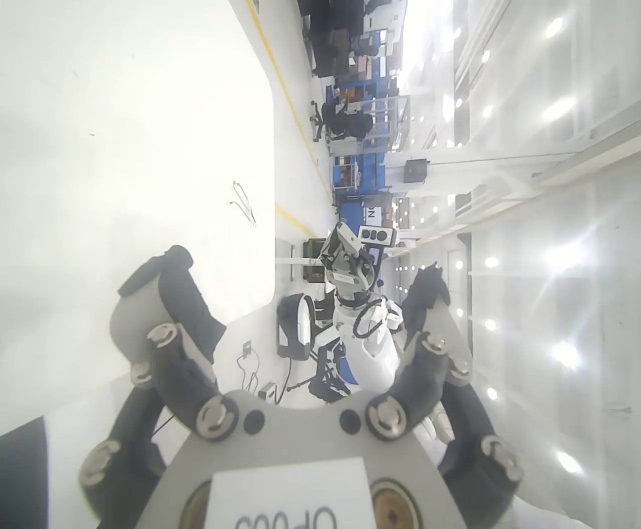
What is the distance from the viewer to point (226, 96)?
1.366 ft

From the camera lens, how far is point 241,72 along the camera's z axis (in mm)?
465

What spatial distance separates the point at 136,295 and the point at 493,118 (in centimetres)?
708.8

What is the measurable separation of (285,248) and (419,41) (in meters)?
5.588

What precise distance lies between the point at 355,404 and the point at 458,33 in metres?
7.514

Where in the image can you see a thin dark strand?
[244,201]

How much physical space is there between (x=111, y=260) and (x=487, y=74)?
747.7cm

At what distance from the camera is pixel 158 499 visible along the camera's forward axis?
0.049 m

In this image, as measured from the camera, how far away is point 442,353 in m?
0.078

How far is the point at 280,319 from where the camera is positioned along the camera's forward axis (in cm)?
236.9

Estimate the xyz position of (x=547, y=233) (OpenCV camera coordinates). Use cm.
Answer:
(423.5, -52.5, 395.9)

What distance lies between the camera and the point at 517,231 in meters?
4.526

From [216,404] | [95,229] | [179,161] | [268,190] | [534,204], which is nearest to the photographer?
[216,404]

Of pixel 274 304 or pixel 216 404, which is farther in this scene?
pixel 274 304

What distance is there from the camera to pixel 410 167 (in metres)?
5.424

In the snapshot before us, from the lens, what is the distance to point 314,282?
4.011 meters

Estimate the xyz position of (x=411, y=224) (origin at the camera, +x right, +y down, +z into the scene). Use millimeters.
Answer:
(3245, -1209, 6981)

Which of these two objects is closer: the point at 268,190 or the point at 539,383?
the point at 268,190
